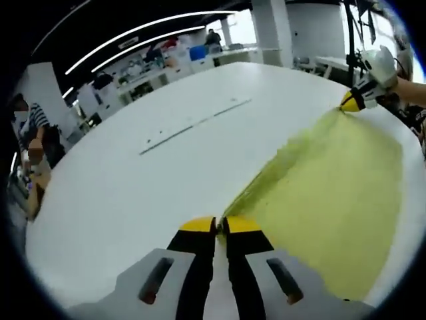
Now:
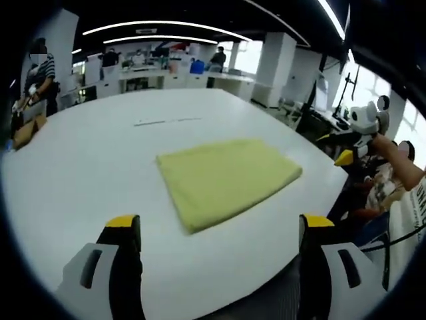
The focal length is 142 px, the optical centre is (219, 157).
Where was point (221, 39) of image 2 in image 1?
[207, 21]
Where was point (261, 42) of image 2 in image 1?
[248, 10]
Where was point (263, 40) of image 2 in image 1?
[249, 7]
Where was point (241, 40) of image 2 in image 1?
[227, 15]
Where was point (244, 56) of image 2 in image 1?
[237, 28]
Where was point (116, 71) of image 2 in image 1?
[112, 88]
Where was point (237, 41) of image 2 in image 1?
[223, 18]
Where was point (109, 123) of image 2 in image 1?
[106, 159]
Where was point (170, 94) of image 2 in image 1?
[181, 85]
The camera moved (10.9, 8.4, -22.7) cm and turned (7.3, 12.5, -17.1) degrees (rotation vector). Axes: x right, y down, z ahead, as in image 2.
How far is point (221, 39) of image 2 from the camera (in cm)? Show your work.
Same point in image 1: (207, 21)
Lens distortion: too large to triangulate
Estimated depth ≈ 472.0 cm
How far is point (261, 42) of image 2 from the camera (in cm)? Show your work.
Same point in image 1: (248, 10)
Lens distortion: too large to triangulate
Estimated depth ≈ 375.0 cm
